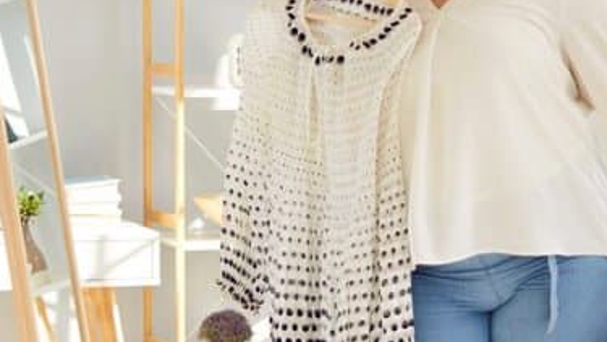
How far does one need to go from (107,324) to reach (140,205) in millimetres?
466

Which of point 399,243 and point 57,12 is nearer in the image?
point 399,243

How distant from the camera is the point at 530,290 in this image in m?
3.01

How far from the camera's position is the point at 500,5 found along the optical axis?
3013 mm

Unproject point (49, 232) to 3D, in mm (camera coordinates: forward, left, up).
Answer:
(3339, 435, -105)

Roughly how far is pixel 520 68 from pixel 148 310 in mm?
2101

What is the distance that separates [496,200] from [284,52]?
47 cm

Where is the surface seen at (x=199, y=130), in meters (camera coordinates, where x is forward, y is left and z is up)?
(5.02, 0.27, 0.10)

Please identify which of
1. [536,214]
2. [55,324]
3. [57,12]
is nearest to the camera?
[536,214]

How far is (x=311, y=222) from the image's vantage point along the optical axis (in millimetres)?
3177

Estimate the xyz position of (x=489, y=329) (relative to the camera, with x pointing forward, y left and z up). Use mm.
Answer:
(3072, -294, -251)

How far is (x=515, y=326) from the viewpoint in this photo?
3.02 meters

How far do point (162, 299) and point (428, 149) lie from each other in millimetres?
2101

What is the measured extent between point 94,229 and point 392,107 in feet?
5.50

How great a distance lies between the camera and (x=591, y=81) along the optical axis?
300 cm

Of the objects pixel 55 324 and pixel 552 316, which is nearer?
pixel 552 316

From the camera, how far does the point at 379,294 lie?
9.95 feet

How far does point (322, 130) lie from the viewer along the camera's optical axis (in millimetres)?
3148

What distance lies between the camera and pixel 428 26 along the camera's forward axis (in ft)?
10.1

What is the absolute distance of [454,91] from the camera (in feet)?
9.85

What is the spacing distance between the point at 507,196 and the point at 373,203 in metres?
0.21

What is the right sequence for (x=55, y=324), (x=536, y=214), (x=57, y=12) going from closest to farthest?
1. (x=536, y=214)
2. (x=55, y=324)
3. (x=57, y=12)

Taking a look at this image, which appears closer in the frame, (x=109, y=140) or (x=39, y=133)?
(x=39, y=133)
